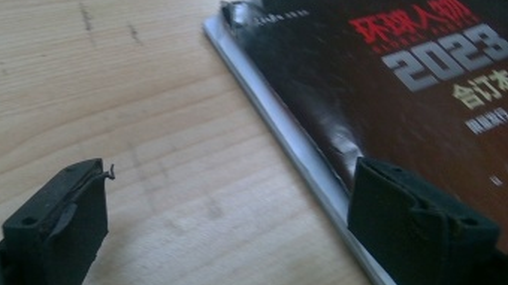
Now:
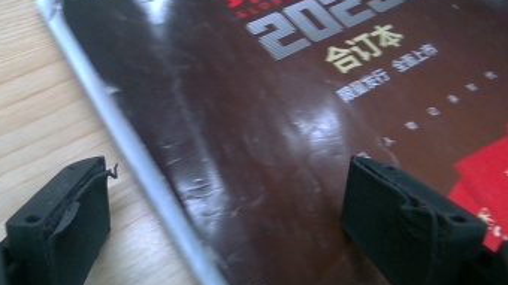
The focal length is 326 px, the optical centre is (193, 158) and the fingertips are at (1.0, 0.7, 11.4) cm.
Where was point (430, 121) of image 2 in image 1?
out of view
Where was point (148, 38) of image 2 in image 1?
[307, 61]
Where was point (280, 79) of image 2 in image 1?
[416, 108]
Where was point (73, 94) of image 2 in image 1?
[239, 102]
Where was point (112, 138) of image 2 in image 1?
[281, 141]
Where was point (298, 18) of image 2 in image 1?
[424, 58]
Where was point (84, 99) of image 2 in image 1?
[250, 107]
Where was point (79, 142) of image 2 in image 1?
[249, 142]
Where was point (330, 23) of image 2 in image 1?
[453, 64]
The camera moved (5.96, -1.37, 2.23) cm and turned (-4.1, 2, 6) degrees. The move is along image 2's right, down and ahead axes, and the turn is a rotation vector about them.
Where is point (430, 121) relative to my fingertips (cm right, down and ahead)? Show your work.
Same point in image 1: out of view, so can't triangulate
Estimated depth ≈ 12.2 cm
Right of the camera = (x - centre x) · depth / focal length = (430 - 193) · 12.2 / 326 = 8.9 cm
Down from the camera = (y - centre y) · depth / focal length = (121 - 158) · 12.2 / 326 = -1.4 cm
Offset = (right, down, depth) - fingertips = (8.9, -1.4, 12.2) - (1.0, 0.7, 11.4) = (7.9, -2.1, 0.8) cm
Would closing now pinch that exact spot? no
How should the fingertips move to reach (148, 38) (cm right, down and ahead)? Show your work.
Same point in image 1: (307, 61)
Lens distortion: small
Corrected for the turn = (307, 61) rotated by (4.1, -2, -6) degrees = (285, 25)
Shift in x = 285 - 148 = 137 px
Pixels from centre = 285 - 193 = 92 px
Depth = (focal length · move right - pixels from centre · move ahead) / shift = (326 · 5.96 - 92 · 2.23) / 137 = (1942.96 - 205.16) / 137 = 1737.8 / 137 = 12.7 cm
Right of the camera = (x - centre x) · depth / focal length = (148 - 193) · 12.7 / 326 = -1.8 cm
Down from the camera = (y - centre y) · depth / focal length = (38 - 158) · 12.7 / 326 = -4.7 cm
Offset = (right, down, depth) - fingertips = (-1.8, -4.7, 12.7) - (1.0, 0.7, 11.4) = (-2.8, -5.4, 1.3) cm
Would closing now pinch that exact spot? no
